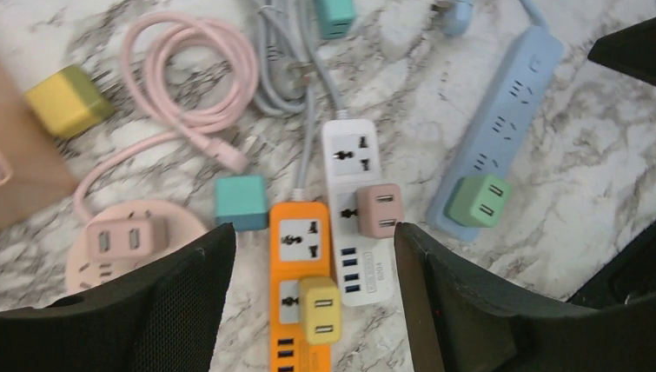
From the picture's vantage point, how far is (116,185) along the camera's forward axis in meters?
0.315

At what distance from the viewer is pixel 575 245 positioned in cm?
39.2

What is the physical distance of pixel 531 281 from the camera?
0.380 meters

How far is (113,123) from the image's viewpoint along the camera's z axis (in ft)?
1.041

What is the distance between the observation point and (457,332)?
3.19 inches

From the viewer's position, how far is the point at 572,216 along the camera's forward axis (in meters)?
0.394

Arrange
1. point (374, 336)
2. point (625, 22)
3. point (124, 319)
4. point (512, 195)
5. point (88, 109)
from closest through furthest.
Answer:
1. point (124, 319)
2. point (88, 109)
3. point (374, 336)
4. point (512, 195)
5. point (625, 22)

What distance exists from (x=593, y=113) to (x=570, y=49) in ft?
0.250

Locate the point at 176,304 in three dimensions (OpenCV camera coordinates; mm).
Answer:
(-37, 29, 92)

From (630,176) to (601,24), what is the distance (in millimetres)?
175

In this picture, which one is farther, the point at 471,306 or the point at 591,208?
the point at 591,208

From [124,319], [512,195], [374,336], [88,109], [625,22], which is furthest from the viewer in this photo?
[625,22]

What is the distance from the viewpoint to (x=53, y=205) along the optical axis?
30.5 cm

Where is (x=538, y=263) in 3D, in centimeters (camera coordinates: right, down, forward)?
(21.6, 8.0, 38.2)

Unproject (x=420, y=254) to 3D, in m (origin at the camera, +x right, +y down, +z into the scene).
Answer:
(0.027, 0.020, 0.112)

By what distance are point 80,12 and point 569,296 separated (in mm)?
538

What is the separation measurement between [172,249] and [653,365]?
0.977 feet

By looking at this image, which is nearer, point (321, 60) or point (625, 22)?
point (321, 60)

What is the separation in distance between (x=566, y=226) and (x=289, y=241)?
0.969ft

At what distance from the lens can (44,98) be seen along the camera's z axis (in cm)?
28.5

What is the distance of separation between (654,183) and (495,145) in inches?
8.87

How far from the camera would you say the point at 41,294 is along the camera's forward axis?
299 millimetres

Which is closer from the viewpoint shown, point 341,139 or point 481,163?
point 341,139
